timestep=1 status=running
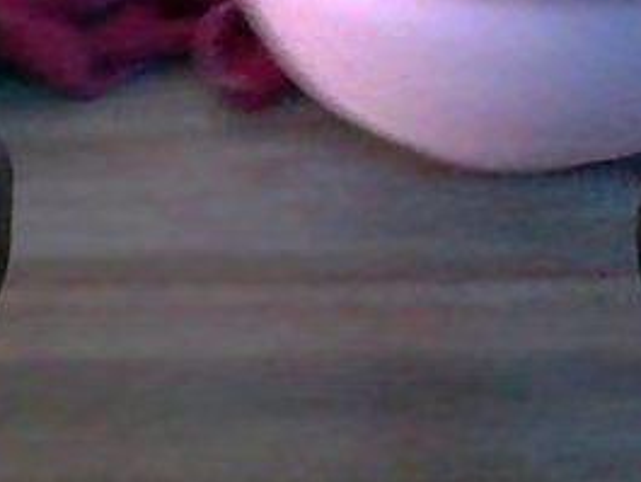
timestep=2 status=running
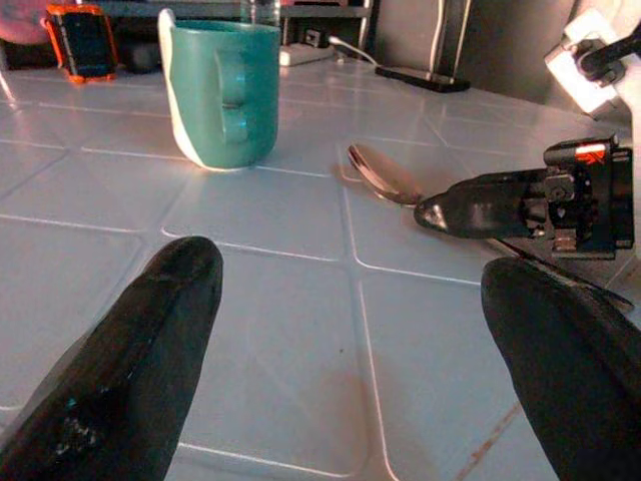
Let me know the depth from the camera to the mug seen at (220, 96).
Approximately 254 mm.
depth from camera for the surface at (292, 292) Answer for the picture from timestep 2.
Approximately 188 mm.
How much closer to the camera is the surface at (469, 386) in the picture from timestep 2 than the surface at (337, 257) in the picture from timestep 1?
57 mm.
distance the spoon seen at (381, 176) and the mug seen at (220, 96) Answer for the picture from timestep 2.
Approximately 115 mm.
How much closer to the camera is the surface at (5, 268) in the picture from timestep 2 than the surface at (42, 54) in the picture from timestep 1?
62 mm.
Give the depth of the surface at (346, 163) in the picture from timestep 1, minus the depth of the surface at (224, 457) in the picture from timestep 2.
110 mm.
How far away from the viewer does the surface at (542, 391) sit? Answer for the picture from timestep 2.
Approximately 76 mm.
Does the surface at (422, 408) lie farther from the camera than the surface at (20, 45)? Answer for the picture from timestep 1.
No.
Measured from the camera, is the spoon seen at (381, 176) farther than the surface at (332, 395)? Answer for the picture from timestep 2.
Yes.
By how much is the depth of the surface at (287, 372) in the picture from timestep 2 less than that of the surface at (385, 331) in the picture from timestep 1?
41 mm.
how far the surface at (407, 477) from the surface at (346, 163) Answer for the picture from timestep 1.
Approximately 86 mm.
